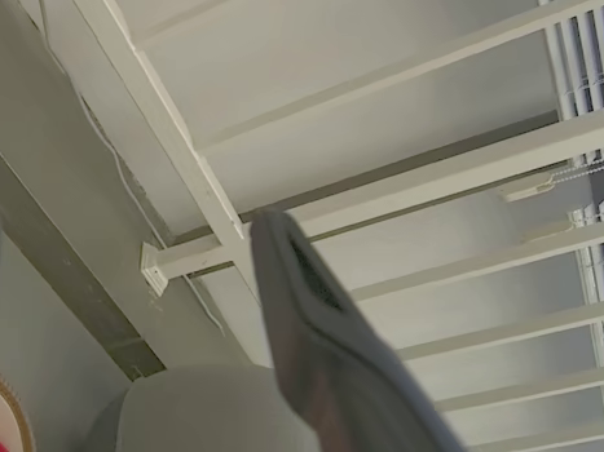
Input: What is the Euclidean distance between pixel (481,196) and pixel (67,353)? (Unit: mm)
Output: 777 mm
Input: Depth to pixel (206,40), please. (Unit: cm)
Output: 105.8 cm
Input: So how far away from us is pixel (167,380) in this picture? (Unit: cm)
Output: 81.0 cm
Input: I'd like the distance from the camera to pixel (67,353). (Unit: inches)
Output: 34.6 in
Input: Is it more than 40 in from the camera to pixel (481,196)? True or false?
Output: True
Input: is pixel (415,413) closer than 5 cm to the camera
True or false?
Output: False
